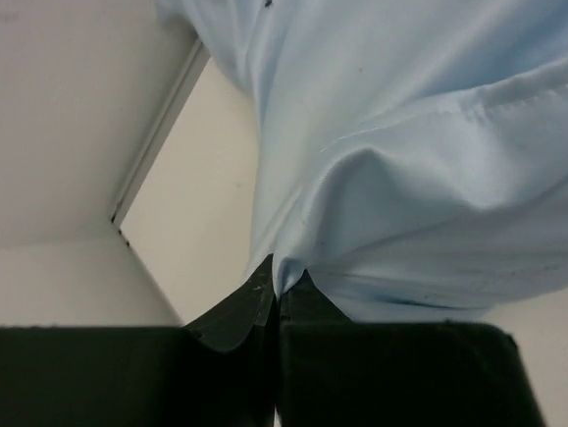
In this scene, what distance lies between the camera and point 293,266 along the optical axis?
0.126m

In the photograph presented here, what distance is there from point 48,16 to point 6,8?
0.038 metres

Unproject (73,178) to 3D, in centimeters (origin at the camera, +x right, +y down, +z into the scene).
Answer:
(-33.6, -5.6, 61.9)

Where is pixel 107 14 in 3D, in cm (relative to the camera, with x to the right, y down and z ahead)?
(-21.6, -24.4, 47.7)

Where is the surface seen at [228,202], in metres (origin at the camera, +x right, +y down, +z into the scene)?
(-0.074, -0.014, 0.516)

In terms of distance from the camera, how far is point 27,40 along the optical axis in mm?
448

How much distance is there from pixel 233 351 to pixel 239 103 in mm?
476

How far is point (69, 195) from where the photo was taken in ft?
2.103

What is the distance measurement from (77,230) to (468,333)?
30.75 inches

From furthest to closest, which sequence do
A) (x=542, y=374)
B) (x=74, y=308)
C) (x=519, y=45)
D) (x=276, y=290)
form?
(x=74, y=308)
(x=542, y=374)
(x=519, y=45)
(x=276, y=290)

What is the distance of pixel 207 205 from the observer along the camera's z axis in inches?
21.24

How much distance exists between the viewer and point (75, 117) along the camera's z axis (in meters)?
0.550

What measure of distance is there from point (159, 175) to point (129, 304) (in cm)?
25.4

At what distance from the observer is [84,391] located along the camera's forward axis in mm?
30

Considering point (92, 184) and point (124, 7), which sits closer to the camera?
point (124, 7)

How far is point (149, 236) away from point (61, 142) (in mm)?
184

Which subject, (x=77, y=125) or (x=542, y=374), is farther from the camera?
(x=77, y=125)

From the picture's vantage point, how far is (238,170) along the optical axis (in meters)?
0.503

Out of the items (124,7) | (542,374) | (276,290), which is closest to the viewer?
(276,290)

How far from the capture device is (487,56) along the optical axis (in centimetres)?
20.9

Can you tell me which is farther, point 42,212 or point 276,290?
point 42,212

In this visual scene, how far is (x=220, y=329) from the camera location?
77mm

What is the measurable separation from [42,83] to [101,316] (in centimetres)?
36.7
